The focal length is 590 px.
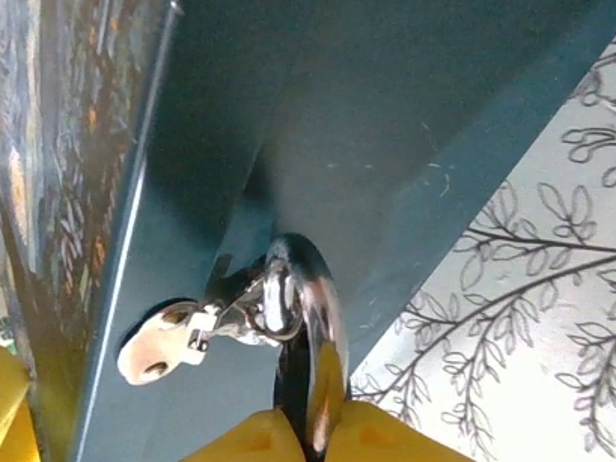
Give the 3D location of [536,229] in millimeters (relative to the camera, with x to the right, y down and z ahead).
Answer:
(42, 0, 108)

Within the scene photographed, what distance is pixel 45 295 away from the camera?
0.124 metres

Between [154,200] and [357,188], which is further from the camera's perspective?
[357,188]

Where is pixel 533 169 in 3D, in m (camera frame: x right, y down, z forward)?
(0.041, -0.011, 0.107)

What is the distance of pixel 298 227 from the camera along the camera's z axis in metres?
0.093

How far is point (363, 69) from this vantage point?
0.073m

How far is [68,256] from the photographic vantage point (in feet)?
0.330

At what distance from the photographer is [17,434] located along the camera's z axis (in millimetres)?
211

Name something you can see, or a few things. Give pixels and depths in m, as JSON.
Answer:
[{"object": "padlock", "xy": [304, 294], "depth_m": 0.086}]

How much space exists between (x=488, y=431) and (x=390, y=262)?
0.042 metres

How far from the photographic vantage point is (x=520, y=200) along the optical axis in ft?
0.363

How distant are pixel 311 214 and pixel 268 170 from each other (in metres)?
0.015

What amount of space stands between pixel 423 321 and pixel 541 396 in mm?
32

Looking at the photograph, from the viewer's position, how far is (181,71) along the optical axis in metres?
0.060

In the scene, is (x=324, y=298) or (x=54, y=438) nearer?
(x=324, y=298)

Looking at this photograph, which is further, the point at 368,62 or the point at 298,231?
the point at 298,231

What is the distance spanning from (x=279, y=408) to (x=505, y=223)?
56 millimetres

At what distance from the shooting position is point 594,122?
97 millimetres
